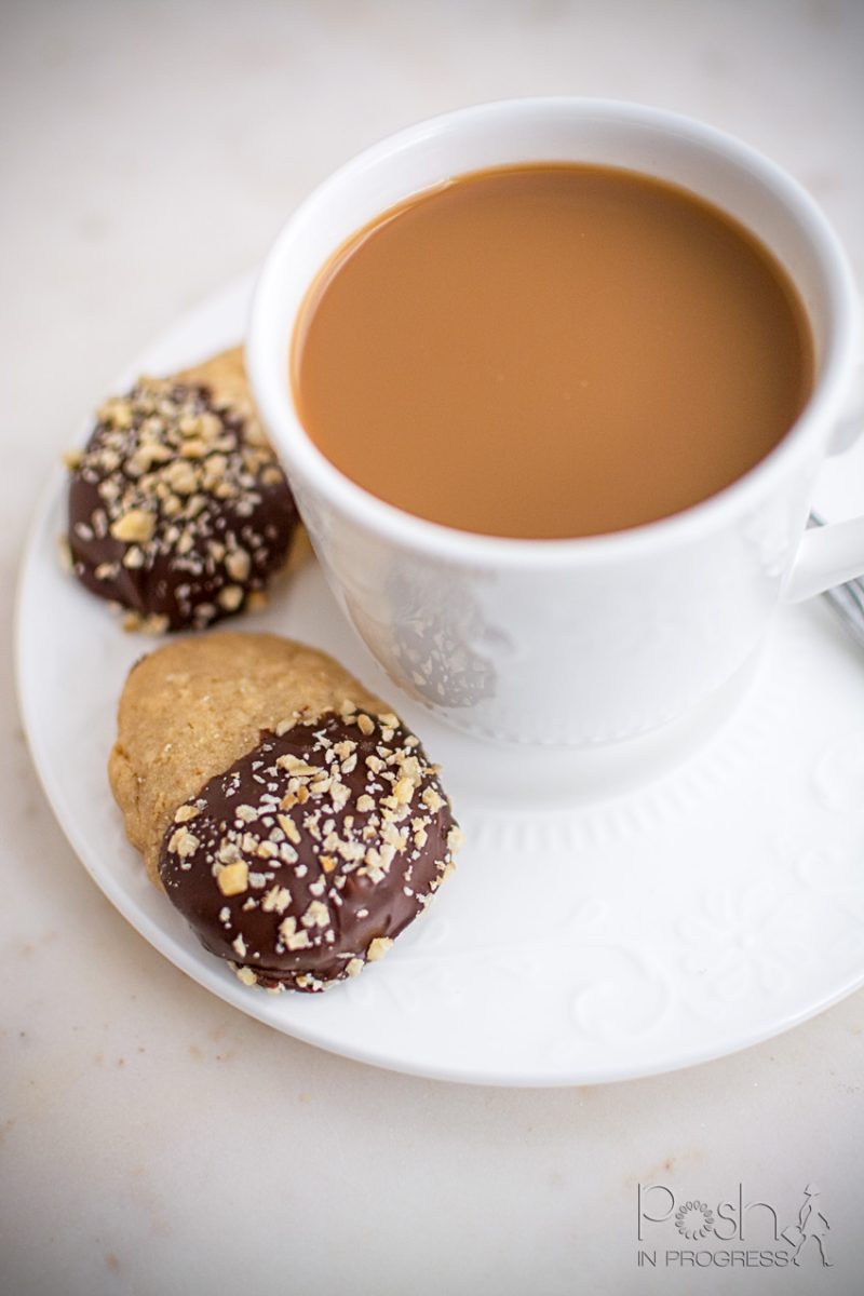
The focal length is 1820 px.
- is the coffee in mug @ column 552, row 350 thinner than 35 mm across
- No
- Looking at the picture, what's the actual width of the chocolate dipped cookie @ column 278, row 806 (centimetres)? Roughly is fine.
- 6 cm
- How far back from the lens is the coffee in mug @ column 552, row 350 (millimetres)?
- 267 mm
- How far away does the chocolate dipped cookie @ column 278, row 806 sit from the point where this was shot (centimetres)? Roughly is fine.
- 27 cm
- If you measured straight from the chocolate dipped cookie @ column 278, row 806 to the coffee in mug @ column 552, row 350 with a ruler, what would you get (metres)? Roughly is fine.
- 0.08 m
